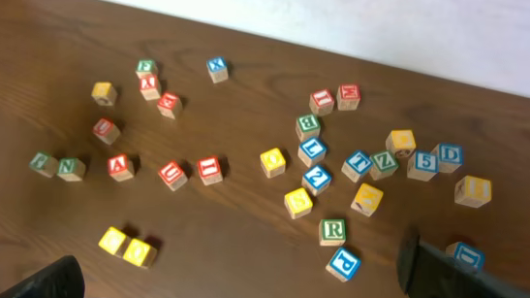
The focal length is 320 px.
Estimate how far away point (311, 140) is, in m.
0.480
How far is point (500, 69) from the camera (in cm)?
48.7
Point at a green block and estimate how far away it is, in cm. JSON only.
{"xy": [307, 121], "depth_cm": 49.5}
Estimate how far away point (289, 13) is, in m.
0.563
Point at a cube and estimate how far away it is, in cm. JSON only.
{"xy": [473, 188], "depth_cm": 42.0}
